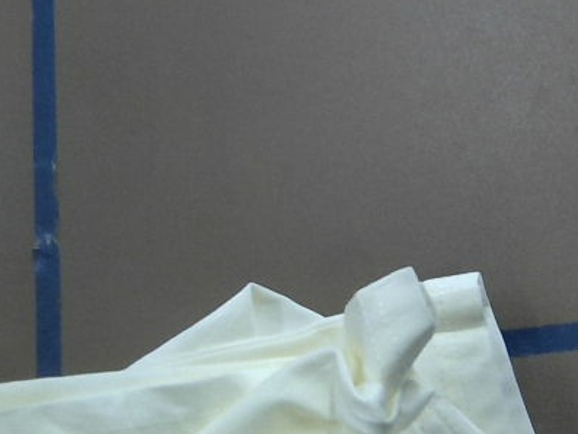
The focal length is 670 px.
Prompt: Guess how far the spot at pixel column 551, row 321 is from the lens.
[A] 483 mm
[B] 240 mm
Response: [B]

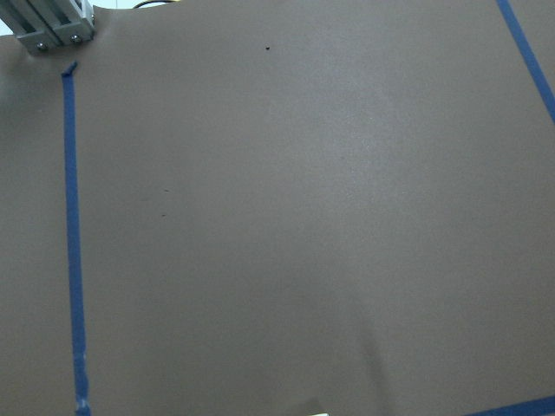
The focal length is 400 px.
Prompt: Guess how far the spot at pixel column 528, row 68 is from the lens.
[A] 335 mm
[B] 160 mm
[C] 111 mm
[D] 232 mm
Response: [A]

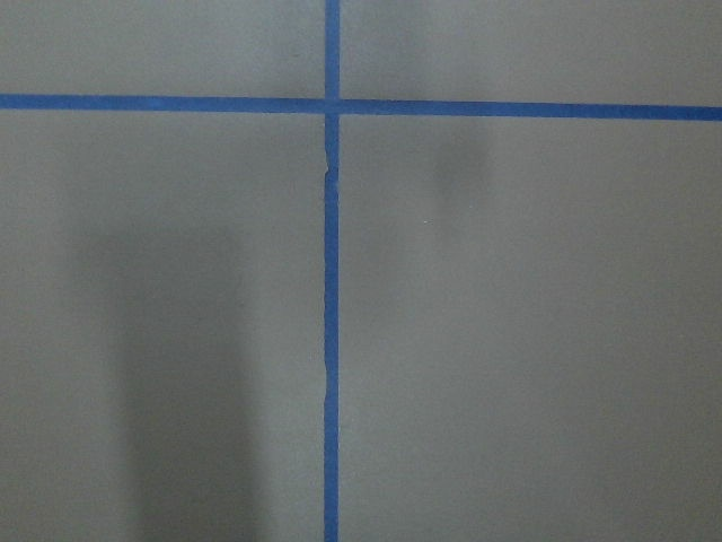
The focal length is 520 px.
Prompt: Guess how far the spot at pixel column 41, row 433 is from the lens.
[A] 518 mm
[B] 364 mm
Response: [B]

